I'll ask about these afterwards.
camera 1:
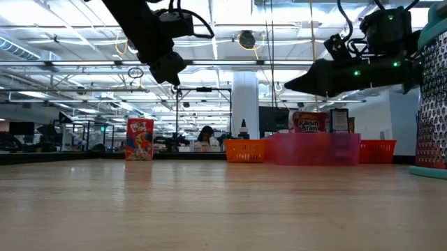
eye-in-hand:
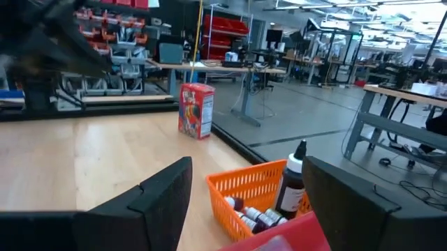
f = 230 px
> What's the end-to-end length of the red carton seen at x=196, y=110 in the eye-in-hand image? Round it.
13 cm
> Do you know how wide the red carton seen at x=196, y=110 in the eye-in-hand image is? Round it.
8 cm
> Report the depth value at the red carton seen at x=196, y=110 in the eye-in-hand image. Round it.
51 cm
